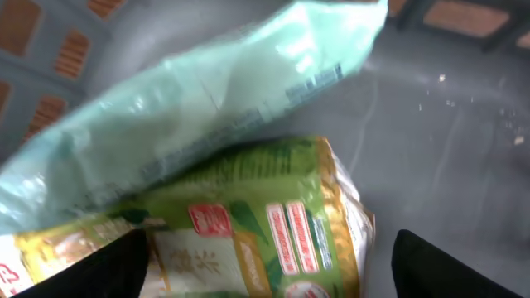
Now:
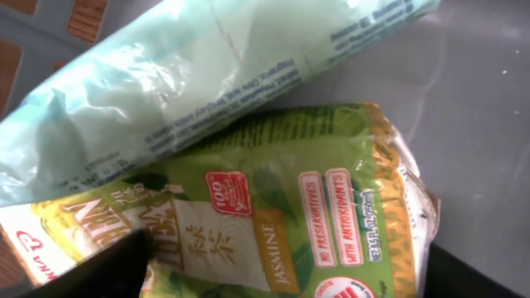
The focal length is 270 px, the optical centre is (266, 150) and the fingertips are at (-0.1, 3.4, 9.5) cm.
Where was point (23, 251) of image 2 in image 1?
[1, 282]
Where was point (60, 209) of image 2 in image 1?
[42, 242]
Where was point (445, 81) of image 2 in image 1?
[379, 115]
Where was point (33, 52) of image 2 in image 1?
[22, 89]
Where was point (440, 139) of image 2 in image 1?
[377, 160]
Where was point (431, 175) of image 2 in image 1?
[371, 187]
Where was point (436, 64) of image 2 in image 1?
[372, 103]
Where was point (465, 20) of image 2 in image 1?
[391, 69]
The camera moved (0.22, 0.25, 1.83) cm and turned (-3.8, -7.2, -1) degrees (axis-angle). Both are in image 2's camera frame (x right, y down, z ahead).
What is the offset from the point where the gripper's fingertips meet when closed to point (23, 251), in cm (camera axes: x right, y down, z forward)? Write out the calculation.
Same point in image 1: (1, 282)
Lens distortion: small
Corrected for the turn = (1, 282) rotated by (3.8, 7.2, 1) degrees = (65, 245)
Parallax in x = 65 - 23 = 42 px
Pixels from centre = 65 - 266 = -201 px
Depth = (focal length × move right - pixels from centre × move ahead) / parallax = (270 × 0.22 - (-201) × 1.83) / 42 = (59.4 - (-367.83)) / 42 = 427.23 / 42 = 10.2 cm
Right of the camera = (x - centre x) × depth / focal length = (23 - 266) × 10.2 / 270 = -9.2 cm
Down from the camera = (y - centre y) × depth / focal length = (251 - 150) × 10.2 / 270 = 3.8 cm
From the fingertips = (right, down, depth) - fingertips = (-9.2, 3.8, 10.2) - (-0.1, 3.4, 9.5) = (-9.1, 0.4, 0.7) cm
Would closing now pinch that exact spot? no
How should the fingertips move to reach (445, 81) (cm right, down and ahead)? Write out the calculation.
Same point in image 1: (379, 115)
Lens distortion: small, but the shift is too small to rely on once the turn is undone
Depth by eye ≈ 10.2 cm
Right of the camera = (x - centre x) × depth / focal length = (445 - 266) × 10.2 / 270 = 6.8 cm
Down from the camera = (y - centre y) × depth / focal length = (81 - 150) × 10.2 / 270 = -2.6 cm
From the fingertips = (right, down, depth) - fingertips = (6.8, -2.6, 10.2) - (-0.1, 3.4, 9.5) = (6.9, -6.0, 0.7) cm
Would closing now pinch that exact spot? no
